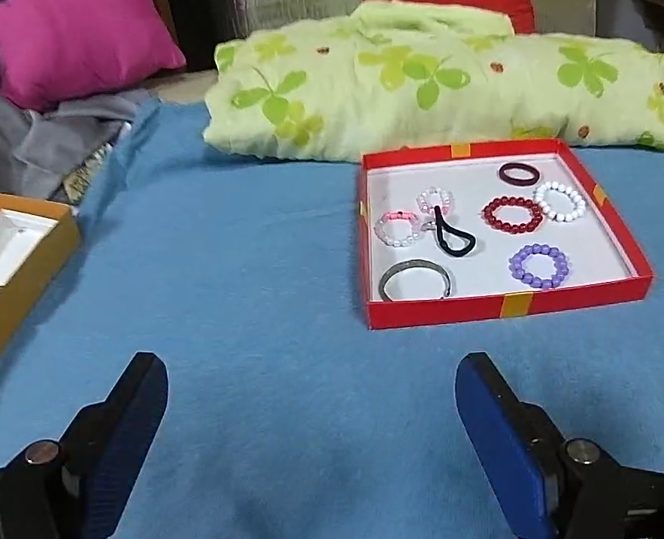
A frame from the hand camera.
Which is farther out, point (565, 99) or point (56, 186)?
point (56, 186)
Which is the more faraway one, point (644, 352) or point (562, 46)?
point (562, 46)
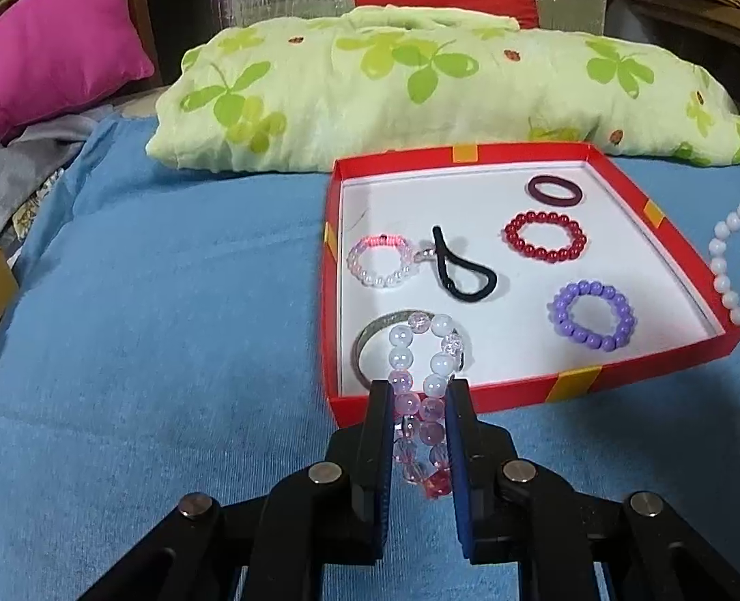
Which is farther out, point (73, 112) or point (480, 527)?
point (73, 112)
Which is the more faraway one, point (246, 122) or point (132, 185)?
point (132, 185)
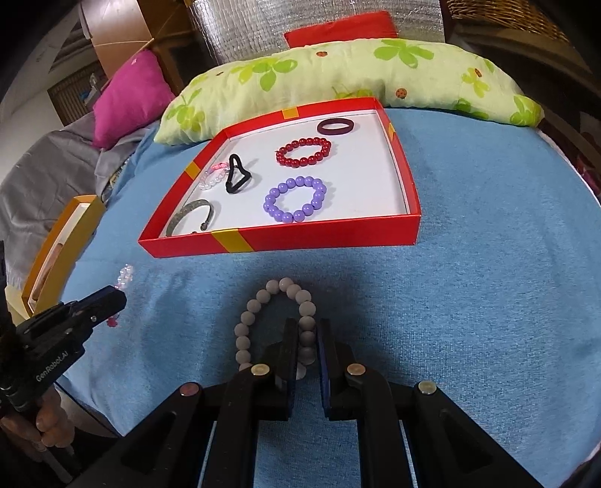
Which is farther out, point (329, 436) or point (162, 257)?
point (162, 257)
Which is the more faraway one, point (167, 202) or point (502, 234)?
point (167, 202)
